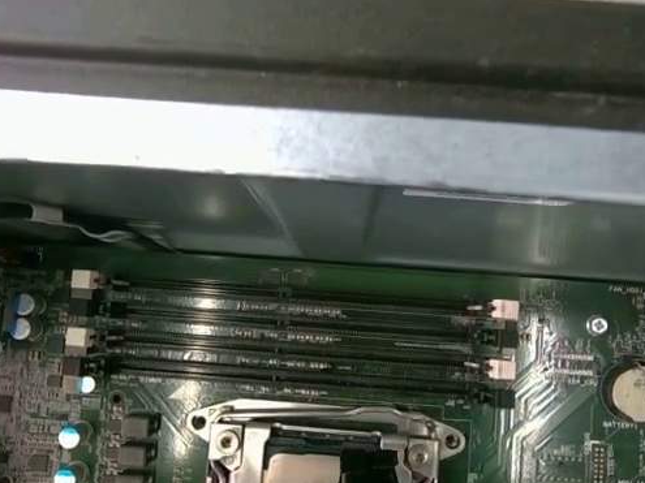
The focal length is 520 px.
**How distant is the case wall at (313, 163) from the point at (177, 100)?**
approximately 14 millimetres

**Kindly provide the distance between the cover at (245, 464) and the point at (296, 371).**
approximately 37 millimetres

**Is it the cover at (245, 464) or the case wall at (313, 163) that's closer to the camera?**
the case wall

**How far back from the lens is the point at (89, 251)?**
approximately 200 millimetres

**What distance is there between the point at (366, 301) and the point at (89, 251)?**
approximately 108 millimetres

